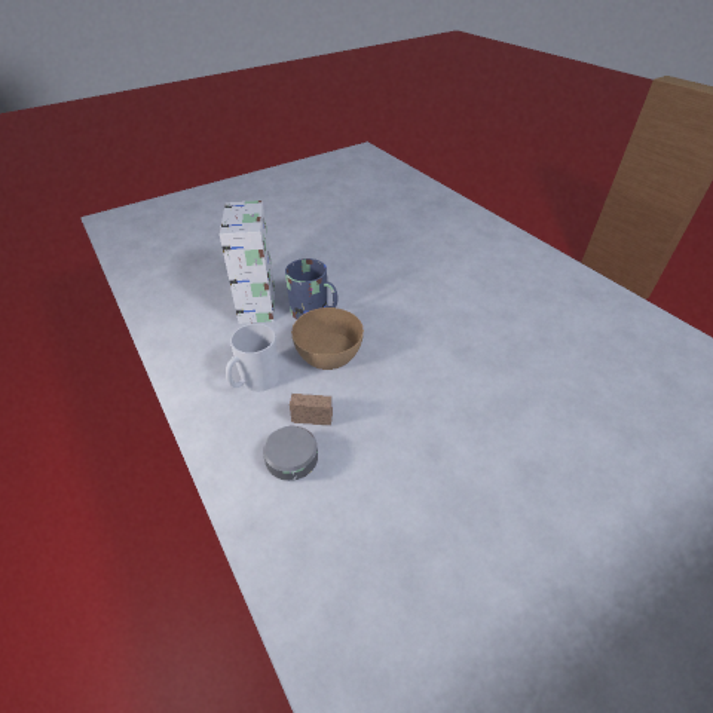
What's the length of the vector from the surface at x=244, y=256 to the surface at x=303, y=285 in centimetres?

About 13 cm.

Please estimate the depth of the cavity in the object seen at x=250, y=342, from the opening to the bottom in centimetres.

About 10 cm.

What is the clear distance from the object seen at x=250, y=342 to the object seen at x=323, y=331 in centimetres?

About 4 cm.

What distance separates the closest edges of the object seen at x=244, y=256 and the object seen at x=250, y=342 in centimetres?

About 12 cm.

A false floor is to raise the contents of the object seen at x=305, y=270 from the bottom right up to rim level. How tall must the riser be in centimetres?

About 10 cm.

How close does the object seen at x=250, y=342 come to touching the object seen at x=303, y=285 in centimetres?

About 13 cm.

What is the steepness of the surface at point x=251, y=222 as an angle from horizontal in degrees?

About 0 deg.

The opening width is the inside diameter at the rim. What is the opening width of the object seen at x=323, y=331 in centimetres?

About 13 cm.

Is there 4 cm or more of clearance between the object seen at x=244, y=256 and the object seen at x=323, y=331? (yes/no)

Yes.

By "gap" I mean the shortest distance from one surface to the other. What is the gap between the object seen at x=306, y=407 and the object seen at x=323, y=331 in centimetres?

About 9 cm.

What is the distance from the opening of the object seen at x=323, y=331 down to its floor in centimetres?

About 5 cm.

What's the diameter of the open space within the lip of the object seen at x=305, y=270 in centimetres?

About 8 cm.

